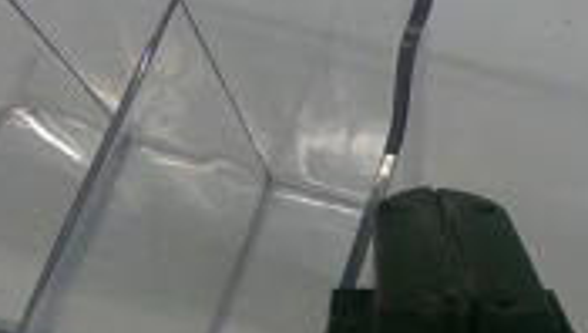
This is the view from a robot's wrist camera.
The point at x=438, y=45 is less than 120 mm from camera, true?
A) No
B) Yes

A

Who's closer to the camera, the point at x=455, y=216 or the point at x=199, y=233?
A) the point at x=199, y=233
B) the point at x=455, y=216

B

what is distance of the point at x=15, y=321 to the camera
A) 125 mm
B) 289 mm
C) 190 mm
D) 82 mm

C

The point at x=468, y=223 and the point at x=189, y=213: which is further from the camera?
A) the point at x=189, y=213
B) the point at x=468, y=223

A

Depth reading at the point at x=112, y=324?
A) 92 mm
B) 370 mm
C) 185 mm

C

